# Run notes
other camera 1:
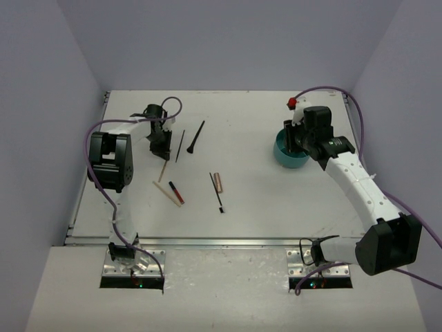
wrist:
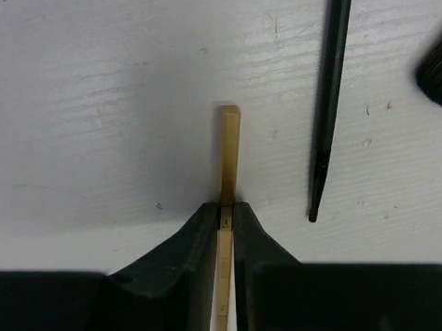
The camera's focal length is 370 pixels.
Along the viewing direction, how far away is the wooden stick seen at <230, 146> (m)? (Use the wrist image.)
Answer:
0.132
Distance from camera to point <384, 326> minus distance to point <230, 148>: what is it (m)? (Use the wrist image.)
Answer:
-0.103
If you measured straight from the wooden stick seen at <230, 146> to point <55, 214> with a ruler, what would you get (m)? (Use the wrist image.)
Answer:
0.073
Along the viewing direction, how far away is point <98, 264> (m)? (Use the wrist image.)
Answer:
0.161
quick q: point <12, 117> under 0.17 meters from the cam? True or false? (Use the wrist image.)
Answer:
true
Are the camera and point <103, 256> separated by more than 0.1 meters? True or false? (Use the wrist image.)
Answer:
true
